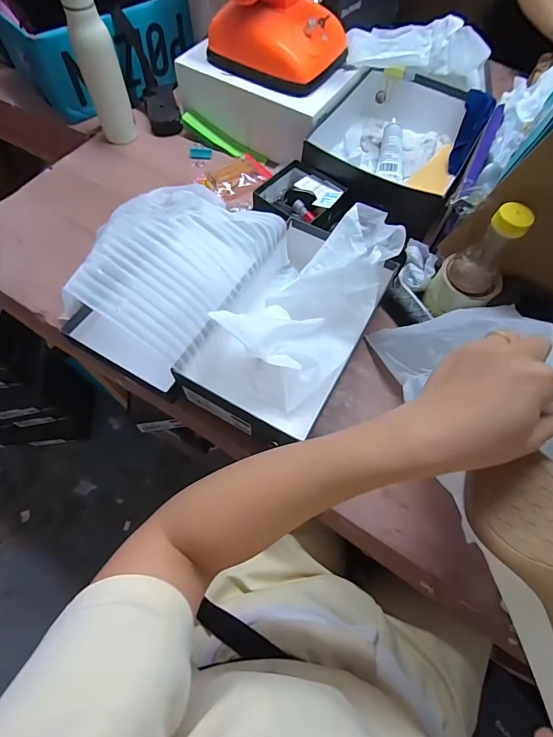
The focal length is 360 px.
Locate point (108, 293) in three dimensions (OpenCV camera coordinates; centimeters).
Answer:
(-18.2, -8.1, 38.7)

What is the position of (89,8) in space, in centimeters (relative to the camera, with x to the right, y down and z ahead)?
(-29.2, -56.2, 56.0)

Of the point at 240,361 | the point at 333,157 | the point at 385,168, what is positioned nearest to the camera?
the point at 240,361

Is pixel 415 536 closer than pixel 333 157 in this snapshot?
Yes

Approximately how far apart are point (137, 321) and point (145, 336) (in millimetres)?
18

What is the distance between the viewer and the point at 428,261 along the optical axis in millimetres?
552

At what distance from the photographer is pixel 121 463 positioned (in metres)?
1.104

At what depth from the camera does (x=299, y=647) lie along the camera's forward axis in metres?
0.361

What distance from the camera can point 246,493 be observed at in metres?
0.255

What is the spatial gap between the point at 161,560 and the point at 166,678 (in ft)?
0.234

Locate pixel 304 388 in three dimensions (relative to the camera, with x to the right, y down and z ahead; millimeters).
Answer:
(36, 26, 464)

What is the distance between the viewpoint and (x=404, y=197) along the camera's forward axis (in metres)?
0.641

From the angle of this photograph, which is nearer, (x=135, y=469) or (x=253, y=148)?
(x=253, y=148)

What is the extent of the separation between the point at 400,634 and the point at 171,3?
1151 millimetres

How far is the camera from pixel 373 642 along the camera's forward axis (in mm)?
378

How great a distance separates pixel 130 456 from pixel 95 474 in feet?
0.381

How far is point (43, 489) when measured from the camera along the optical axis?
3.511 feet

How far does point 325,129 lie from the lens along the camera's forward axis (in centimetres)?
62.5

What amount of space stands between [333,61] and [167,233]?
51.8 cm

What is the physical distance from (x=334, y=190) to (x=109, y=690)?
2.167 ft

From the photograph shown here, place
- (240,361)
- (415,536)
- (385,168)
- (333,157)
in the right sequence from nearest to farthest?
(415,536)
(240,361)
(333,157)
(385,168)

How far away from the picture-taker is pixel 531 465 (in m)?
0.248

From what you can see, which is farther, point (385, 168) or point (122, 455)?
point (122, 455)
